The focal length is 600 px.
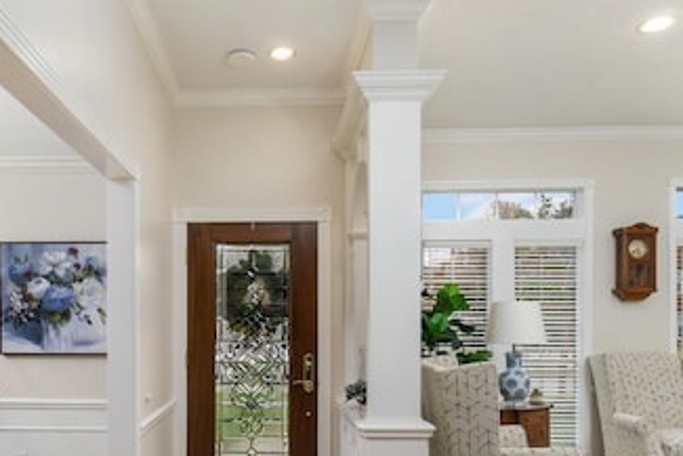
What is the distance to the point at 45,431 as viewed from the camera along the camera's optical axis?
3883 millimetres

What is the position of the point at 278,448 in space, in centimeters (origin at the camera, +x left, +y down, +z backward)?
(44, 153, -399)

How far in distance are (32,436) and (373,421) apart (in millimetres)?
2547

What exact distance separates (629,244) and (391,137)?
280 cm

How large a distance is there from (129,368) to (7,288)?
5.98 ft

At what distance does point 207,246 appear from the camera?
4108 millimetres

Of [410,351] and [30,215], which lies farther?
[30,215]

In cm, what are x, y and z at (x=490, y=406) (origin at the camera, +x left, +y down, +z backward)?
(-76, 94, -318)

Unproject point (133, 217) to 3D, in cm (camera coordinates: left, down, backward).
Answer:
(105, -5, -295)

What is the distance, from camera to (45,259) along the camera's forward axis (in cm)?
409

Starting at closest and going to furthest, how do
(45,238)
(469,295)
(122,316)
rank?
(122,316) → (45,238) → (469,295)

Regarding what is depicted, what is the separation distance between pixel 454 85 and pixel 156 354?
8.65 ft

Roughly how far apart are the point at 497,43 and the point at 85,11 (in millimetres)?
2375

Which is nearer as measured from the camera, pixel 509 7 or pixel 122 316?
pixel 122 316

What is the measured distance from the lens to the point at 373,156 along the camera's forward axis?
314cm

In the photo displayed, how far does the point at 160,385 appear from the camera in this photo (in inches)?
139

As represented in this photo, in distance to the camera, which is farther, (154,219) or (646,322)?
(646,322)

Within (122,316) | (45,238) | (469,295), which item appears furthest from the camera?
(469,295)

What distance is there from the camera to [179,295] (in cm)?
401

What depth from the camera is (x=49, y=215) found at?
4.17 m

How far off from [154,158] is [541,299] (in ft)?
10.7

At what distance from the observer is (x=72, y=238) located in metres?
4.16

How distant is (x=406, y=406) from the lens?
2.99m
